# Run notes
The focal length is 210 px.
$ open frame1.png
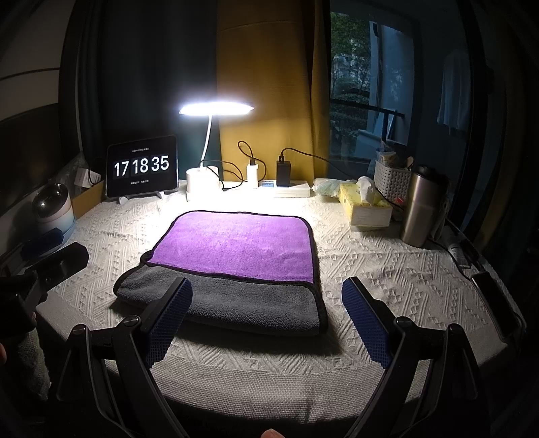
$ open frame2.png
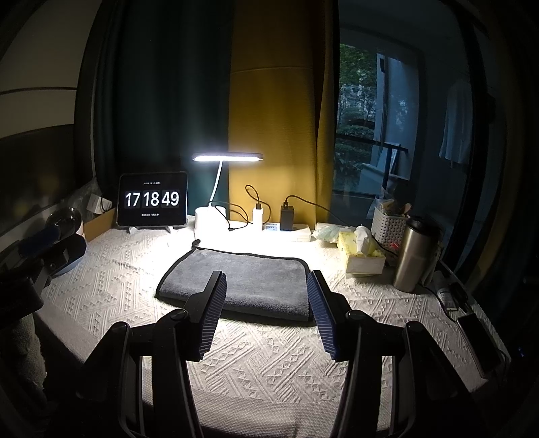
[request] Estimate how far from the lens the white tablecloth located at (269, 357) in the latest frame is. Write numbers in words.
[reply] Twenty-seven centimetres
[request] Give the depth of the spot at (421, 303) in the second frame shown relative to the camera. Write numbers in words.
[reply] Thirty-five centimetres
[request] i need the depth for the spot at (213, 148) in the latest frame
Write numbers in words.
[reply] Sixty-two centimetres
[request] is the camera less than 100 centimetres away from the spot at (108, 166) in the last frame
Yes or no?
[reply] Yes
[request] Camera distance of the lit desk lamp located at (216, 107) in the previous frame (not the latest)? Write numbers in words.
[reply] Thirty-eight centimetres
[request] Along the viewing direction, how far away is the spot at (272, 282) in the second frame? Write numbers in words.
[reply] Forty-three centimetres
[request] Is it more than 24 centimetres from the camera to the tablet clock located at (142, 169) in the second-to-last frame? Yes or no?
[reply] Yes
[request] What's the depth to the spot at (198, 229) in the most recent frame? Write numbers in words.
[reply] Sixty-two centimetres
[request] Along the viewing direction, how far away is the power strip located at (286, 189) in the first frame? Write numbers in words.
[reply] Fifty-eight centimetres
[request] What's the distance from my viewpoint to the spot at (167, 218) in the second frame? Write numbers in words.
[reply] Sixty-two centimetres
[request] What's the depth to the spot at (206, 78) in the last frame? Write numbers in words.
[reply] Fifty-three centimetres
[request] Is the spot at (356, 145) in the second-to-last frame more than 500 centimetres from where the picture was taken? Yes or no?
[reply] No
